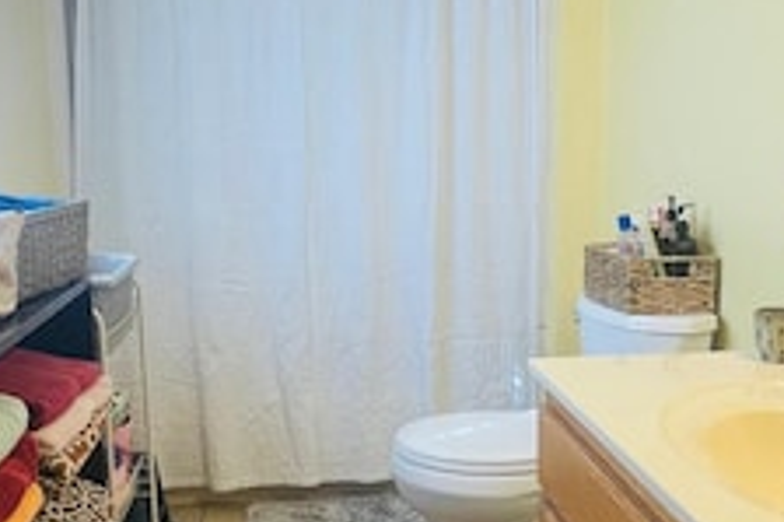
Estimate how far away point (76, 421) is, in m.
1.602
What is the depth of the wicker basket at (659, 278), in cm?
197.1
